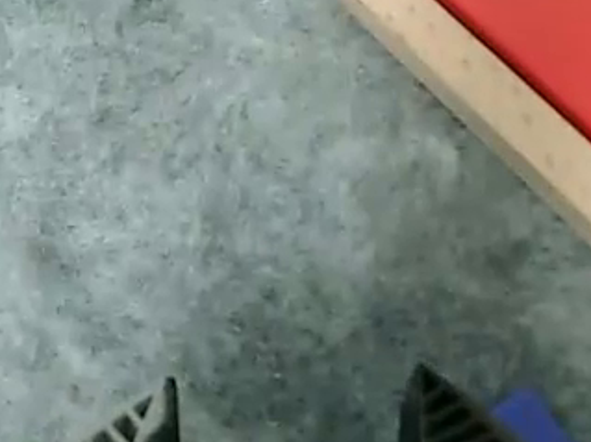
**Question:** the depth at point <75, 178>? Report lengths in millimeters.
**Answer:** 158 mm

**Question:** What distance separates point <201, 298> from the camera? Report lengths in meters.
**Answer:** 0.15 m

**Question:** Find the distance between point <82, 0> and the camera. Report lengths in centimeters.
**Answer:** 17 cm

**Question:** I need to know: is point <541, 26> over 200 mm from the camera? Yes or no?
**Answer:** No

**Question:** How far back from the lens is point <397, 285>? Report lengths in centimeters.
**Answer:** 15 cm

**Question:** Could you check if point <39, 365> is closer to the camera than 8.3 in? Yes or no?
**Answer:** Yes

